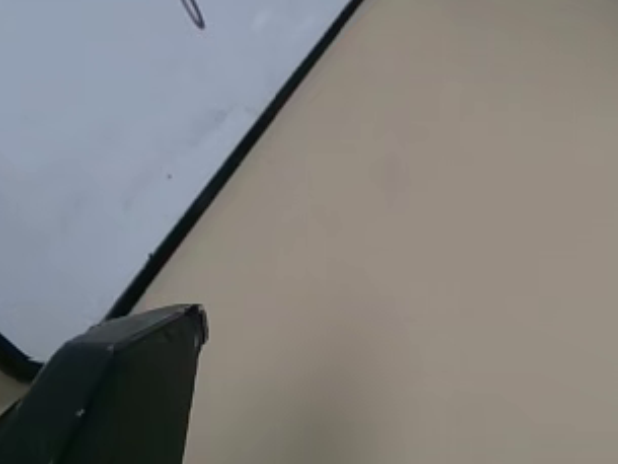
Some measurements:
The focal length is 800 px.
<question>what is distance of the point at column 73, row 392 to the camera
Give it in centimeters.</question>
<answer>~7cm</answer>
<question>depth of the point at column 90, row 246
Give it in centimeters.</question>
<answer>~22cm</answer>
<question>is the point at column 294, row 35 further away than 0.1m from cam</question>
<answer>yep</answer>
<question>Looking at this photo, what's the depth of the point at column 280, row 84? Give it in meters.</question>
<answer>~0.29m</answer>
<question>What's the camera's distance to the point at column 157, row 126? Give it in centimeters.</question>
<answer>~24cm</answer>
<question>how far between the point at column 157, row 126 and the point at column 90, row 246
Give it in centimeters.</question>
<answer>~5cm</answer>
